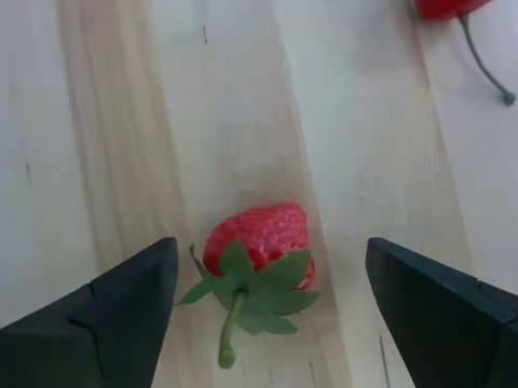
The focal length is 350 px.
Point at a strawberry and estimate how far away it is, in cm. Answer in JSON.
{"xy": [256, 271], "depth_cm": 9.7}
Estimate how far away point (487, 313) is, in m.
0.063
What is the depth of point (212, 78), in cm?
11.9
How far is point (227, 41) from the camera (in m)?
0.120
